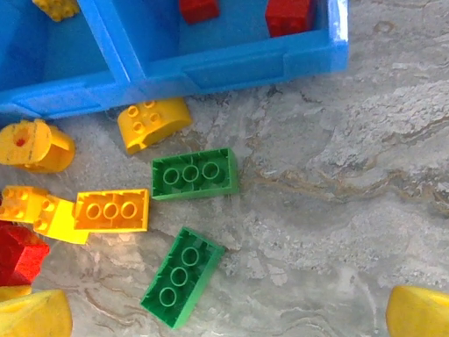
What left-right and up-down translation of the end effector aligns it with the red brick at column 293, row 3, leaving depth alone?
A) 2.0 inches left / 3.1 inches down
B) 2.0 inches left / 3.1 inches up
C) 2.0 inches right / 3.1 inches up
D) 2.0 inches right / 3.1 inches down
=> C) 2.0 inches right / 3.1 inches up
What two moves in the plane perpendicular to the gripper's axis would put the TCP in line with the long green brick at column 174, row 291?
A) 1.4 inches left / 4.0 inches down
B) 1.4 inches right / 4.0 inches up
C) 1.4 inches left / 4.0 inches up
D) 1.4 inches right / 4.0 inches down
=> A) 1.4 inches left / 4.0 inches down
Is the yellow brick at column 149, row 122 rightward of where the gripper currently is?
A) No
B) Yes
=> A) No
